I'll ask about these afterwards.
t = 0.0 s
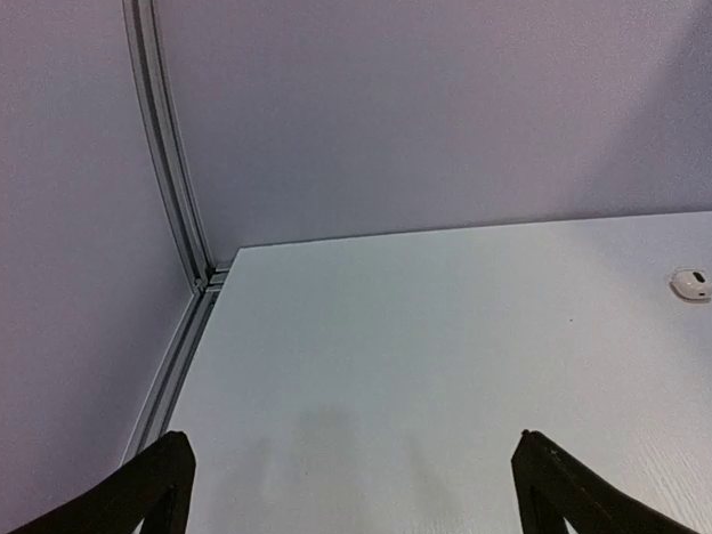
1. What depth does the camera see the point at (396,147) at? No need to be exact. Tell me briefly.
18 inches from the camera.
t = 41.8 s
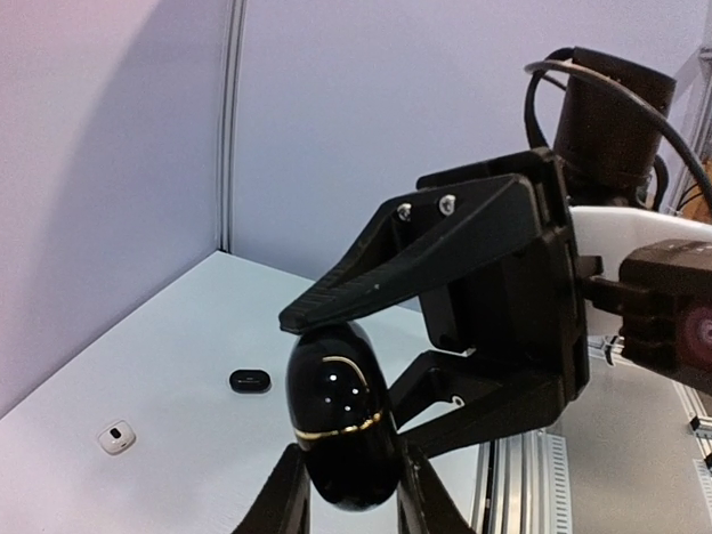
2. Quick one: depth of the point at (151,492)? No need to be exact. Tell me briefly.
Estimated at 16 inches.
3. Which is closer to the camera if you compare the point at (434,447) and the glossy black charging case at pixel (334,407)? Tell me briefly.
Looks like the glossy black charging case at pixel (334,407).
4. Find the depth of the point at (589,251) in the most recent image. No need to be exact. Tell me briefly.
Looks like 5 inches.
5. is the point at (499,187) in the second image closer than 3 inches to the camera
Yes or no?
no
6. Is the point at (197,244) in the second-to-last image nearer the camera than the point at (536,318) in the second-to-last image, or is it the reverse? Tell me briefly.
The point at (536,318) in the second-to-last image.
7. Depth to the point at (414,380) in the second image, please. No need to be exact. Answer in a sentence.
The depth is 6 inches.
